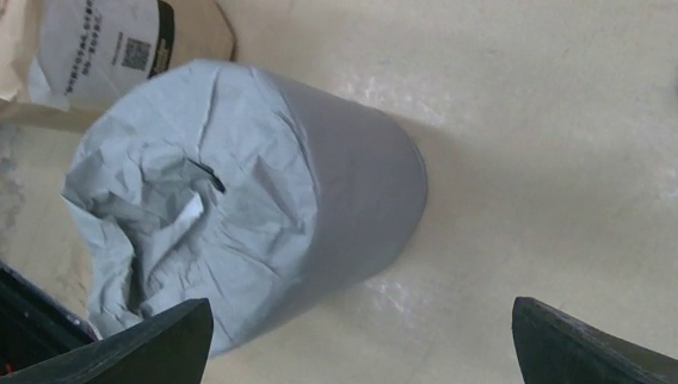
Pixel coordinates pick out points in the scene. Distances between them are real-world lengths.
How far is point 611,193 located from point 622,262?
0.101 feet

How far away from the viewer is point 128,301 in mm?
194

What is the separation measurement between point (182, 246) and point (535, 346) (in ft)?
0.41

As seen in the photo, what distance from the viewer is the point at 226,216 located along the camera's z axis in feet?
0.59

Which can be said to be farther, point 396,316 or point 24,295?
point 24,295

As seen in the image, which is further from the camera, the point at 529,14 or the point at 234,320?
the point at 529,14

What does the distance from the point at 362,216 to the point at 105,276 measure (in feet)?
0.32

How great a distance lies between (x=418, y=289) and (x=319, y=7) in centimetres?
16.4

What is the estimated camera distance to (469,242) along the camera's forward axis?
25.4 centimetres

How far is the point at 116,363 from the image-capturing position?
3.65 inches

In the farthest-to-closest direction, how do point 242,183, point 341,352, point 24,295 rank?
point 24,295, point 341,352, point 242,183

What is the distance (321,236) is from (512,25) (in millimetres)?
146

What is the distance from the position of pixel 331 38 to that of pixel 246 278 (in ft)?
0.53

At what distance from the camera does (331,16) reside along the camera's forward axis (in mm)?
286

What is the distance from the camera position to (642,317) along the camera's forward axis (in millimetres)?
219

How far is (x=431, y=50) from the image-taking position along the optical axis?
0.26 metres

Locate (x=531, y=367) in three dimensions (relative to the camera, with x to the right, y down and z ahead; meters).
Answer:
(0.048, 0.044, 0.127)

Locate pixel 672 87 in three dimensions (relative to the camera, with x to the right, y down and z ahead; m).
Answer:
(0.142, -0.044, 0.210)

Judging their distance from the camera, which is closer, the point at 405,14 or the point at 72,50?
the point at 72,50

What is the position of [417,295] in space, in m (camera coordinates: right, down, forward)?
(0.041, 0.053, 0.268)

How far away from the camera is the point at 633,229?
219 mm

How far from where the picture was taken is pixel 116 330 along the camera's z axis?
0.632 feet

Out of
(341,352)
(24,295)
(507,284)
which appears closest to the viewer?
(507,284)
